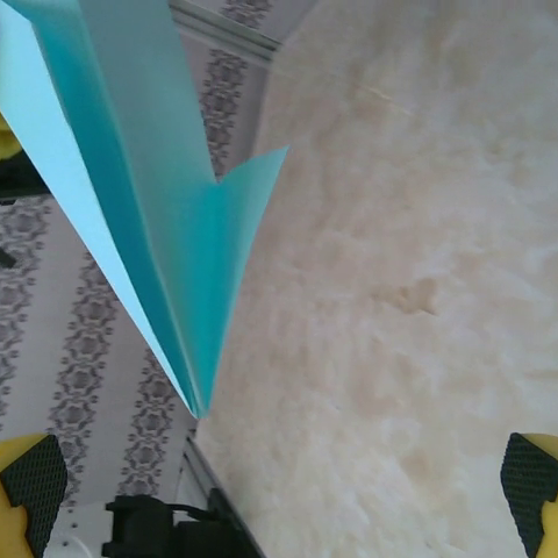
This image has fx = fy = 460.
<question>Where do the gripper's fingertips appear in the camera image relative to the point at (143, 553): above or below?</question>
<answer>above</answer>
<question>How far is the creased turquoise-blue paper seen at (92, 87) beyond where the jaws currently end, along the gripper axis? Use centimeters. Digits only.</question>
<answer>8.7</answer>
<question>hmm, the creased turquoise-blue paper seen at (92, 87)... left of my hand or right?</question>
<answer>left</answer>
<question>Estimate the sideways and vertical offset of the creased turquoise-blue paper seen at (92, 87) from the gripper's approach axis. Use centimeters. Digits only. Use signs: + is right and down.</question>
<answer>-6.0, -6.6</answer>
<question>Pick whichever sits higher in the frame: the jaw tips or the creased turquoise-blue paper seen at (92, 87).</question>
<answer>the creased turquoise-blue paper seen at (92, 87)</answer>
